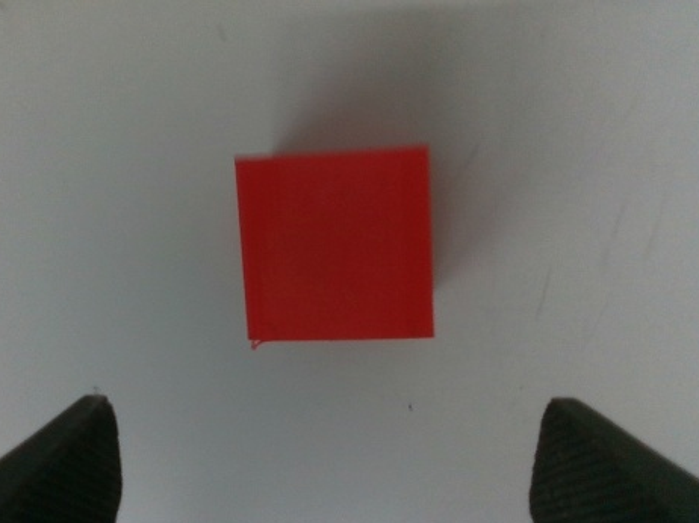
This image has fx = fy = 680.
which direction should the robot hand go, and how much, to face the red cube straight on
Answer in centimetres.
right by 0.6 cm, then up by 2.8 cm
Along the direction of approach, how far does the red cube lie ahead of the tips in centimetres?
approximately 6.9 cm
